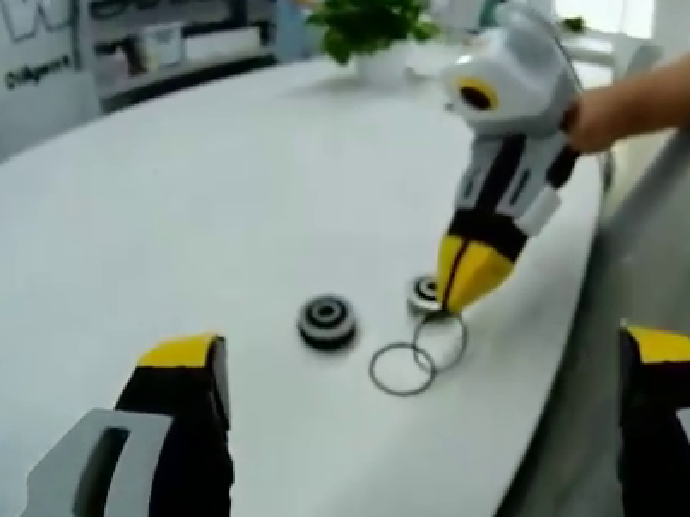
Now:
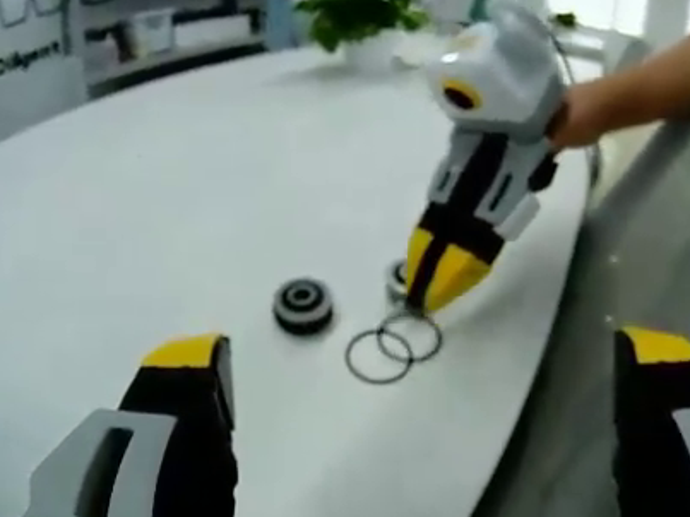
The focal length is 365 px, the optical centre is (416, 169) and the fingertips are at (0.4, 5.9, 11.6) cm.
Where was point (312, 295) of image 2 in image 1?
[336, 312]
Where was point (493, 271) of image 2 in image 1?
[515, 273]
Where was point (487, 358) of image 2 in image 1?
[507, 370]
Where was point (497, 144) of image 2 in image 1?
[516, 145]
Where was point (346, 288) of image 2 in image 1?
[369, 303]
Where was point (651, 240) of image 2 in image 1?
[665, 246]
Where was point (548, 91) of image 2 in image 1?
[561, 87]
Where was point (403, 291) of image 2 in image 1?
[424, 305]
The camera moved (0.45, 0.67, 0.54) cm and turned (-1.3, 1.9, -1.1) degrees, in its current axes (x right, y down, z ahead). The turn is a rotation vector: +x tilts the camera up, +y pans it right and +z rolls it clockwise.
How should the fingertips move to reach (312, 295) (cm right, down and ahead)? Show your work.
Match in image 1: (336, 312)
Lens distortion: small
Corrected for the turn = (336, 312) rotated by (1.3, -1.9, 1.1) degrees = (321, 302)
Parallax in x = 321 − 312 = 9 px, too small to triangulate
Estimated depth ≈ 23.5 cm
Right of the camera ≈ -7.2 cm
Down from the camera ≈ 8.8 cm
Offset = (right, down, depth) − fingertips = (-7.2, 8.8, 23.5) − (0.4, 5.9, 11.6) = (-7.6, 2.9, 11.9) cm
Is that point where the fingertips would close? no
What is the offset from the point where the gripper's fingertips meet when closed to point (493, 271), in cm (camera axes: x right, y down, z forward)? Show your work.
Match in image 1: (515, 273)
Lens distortion: small
Corrected for the turn = (515, 273) rotated by (1.3, -1.9, 1.1) degrees = (500, 265)
Parallax in x = 500 − 493 = 7 px, too small to triangulate
Estimated depth ≈ 30.2 cm
Right of the camera ≈ 6.7 cm
Down from the camera ≈ 8.8 cm
Offset = (right, down, depth) − fingertips = (6.7, 8.8, 30.2) − (0.4, 5.9, 11.6) = (6.3, 2.9, 18.6) cm
Is that point where the fingertips would close? no
